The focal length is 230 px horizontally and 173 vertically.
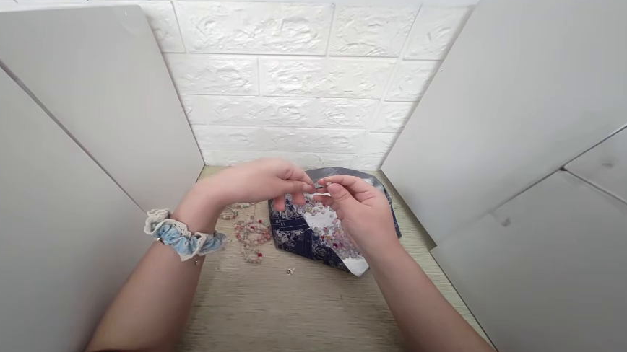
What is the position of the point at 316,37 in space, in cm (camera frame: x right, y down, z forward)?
(0.3, -24.2, 30.2)

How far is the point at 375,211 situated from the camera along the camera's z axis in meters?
0.248

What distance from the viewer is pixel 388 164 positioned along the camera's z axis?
1.620 feet

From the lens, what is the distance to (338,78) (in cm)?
35.4

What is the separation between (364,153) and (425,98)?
0.166m

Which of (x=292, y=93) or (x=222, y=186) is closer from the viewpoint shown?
(x=222, y=186)

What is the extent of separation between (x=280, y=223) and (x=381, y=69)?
0.337 meters

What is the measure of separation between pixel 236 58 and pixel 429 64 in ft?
0.898

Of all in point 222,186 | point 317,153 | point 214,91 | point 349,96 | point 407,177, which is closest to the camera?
point 222,186

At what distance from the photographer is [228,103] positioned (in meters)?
0.366

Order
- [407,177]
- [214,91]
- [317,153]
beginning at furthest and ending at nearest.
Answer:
[317,153], [407,177], [214,91]

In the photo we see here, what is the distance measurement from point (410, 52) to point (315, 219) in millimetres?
355

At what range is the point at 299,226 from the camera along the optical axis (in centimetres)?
33.8

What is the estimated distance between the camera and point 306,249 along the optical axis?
0.334 m

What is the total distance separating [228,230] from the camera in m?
0.358

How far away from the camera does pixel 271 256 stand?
334 mm

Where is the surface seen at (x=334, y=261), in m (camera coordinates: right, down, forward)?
(0.026, 0.152, 0.321)

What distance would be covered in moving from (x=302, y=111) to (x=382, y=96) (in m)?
0.131

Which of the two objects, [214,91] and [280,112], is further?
[280,112]

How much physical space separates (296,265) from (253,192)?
7.83 inches

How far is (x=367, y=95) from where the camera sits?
15.21 inches

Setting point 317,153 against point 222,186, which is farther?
point 317,153

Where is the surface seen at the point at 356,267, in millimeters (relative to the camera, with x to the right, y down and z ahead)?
(52, 157, 315)
